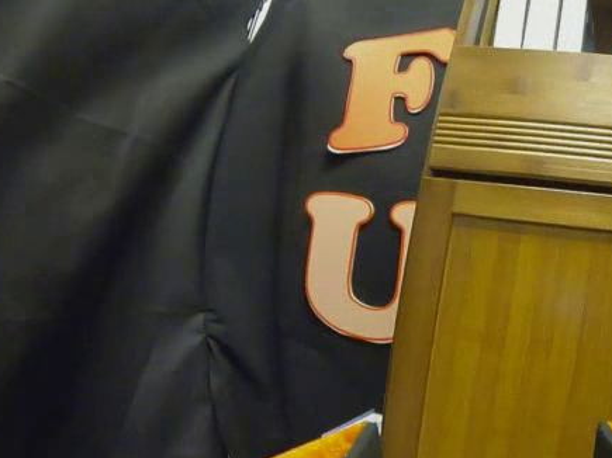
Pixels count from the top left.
distance camera the spot at (594, 200)
Reply in plain English. Answer: The spot at (594, 200) lies at roughly 30.4 cm from the camera.
Which object, the spot at (441, 263) or the spot at (283, 152), has more distance to the camera? Reply in plain English. Answer: Depth comparison of the spot at (441, 263) and the spot at (283, 152): the farther is the spot at (283, 152).
What distance separates the spot at (560, 58) from the camera? Reply in plain English. Answer: Relative to the camera, the spot at (560, 58) sits at a depth of 35.0 cm.
Quick one: the spot at (196, 25) or the spot at (573, 72), which is farther out from the camera? Reply in plain English. Answer: Of the spot at (573, 72) and the spot at (196, 25), the more distant from the viewpoint is the spot at (196, 25).
I want to know how far the spot at (545, 87) is from the camera. Reply in plain English. Answer: Along the camera's viewing axis, the spot at (545, 87) is 35.0 cm out.
